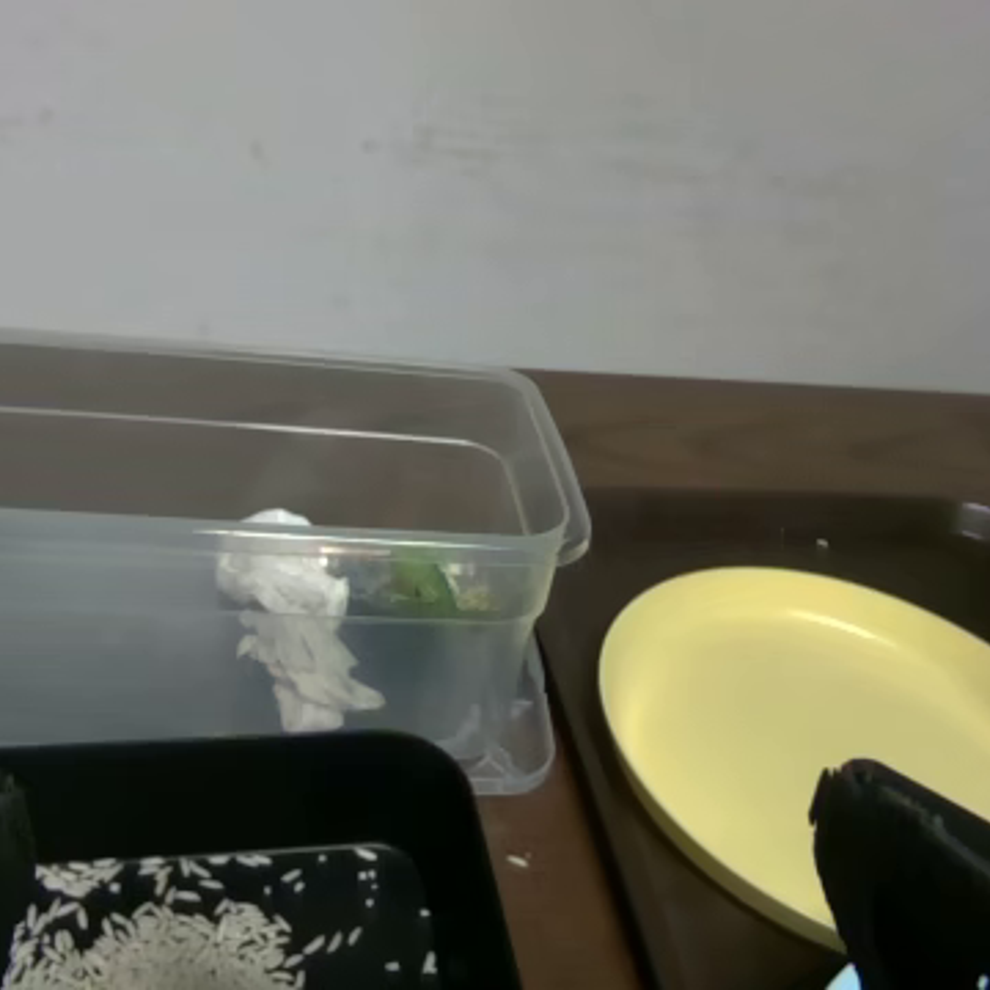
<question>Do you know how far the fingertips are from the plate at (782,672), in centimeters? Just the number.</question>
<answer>31.1</answer>
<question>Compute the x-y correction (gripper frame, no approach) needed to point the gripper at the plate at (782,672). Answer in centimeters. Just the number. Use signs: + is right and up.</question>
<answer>14.9, -15.4</answer>
